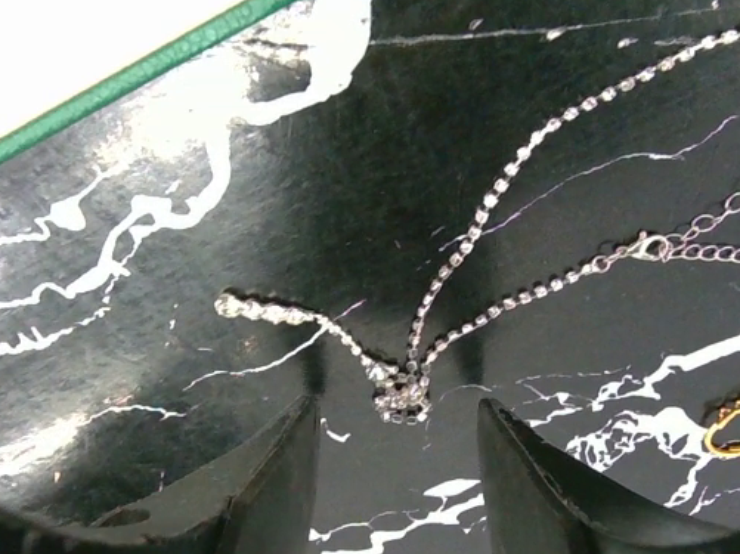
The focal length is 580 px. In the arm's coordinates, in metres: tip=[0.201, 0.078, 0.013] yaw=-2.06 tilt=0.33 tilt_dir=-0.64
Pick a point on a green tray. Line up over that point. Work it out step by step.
Green tray: pixel (45, 126)
Where the gripper would land: (395, 391)
Gap right in the picture ≈ -0.058 m
Gap up in the picture ≈ 0.075 m
Picture right, in the arm's axes = (cos(yaw), sin(yaw)) = (cos(-2.06), sin(-2.06)) = (-0.470, -0.883)
Picture up, in the arm's axes = (-sin(yaw), cos(yaw)) = (0.883, -0.470)
Move = gap right · picture right + gap up · picture up = -0.058 · (-0.470, -0.883) + 0.075 · (0.883, -0.470) = (0.093, 0.016) m
Target = tip + move = (0.201, 0.078) + (0.093, 0.016) = (0.294, 0.094) m
Length of the move = √(0.093² + 0.016²) = 0.094 m
Lined up before moving (within 0.02 m)? 0.094 ≥ 0.02, so no
